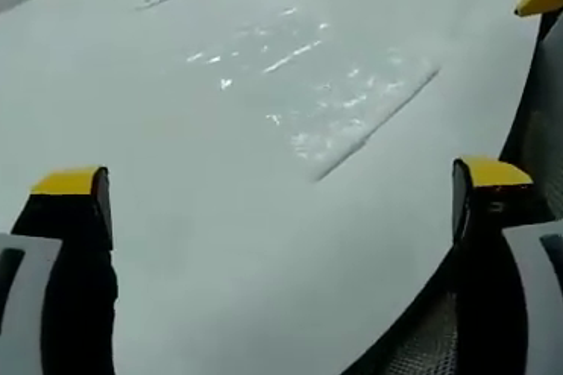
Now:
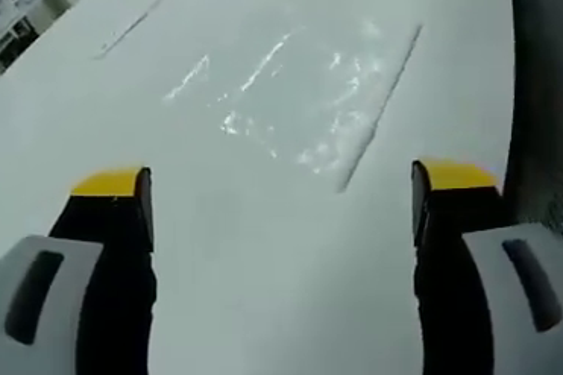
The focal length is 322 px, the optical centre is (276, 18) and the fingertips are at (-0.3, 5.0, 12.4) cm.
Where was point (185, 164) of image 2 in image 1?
[182, 122]
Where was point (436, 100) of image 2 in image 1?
[431, 131]
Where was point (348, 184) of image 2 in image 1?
[324, 177]
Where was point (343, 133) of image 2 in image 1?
[338, 133]
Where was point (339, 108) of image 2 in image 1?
[343, 112]
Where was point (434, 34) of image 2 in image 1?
[450, 76]
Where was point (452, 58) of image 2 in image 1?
[458, 100]
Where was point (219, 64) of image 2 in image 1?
[246, 47]
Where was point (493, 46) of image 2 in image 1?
[498, 101]
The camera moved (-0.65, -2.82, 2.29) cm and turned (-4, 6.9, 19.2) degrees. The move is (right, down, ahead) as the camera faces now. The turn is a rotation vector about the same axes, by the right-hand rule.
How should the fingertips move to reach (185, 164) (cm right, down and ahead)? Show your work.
Same point in image 1: (182, 122)
Lens distortion: too large to triangulate
Depth ≈ 25.9 cm
Right of the camera ≈ -8.1 cm
Down from the camera ≈ 13.0 cm
Offset = (right, down, depth) − fingertips = (-8.1, 13.0, 25.9) − (-0.3, 5.0, 12.4) = (-7.8, 8.0, 13.5) cm
Between the fingers? no
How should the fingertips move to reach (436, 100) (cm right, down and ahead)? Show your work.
Same point in image 1: (431, 131)
Lens distortion: noticeable, but triangulation still works here
Corrected for the turn = (431, 131) rotated by (4, -6.9, -19.2) degrees = (407, 55)
Parallax in y = 55 − 100 = -45 px
Pixels from centre = 55 − 18 = 37 px
Depth = (focal length × move down − pixels from centre × move ahead) / parallax = (322 × (-2.82) − 37 × 2.29) / (-45) = (-908.04 − 84.73) / (-45) = -992.77 / (-45) = 22.1 cm
Right of the camera ≈ 12.4 cm
Down from the camera ≈ 6.3 cm
Offset = (right, down, depth) − fingertips = (12.4, 6.3, 22.1) − (-0.3, 5.0, 12.4) = (12.7, 1.3, 9.7) cm
Between the fingers? no
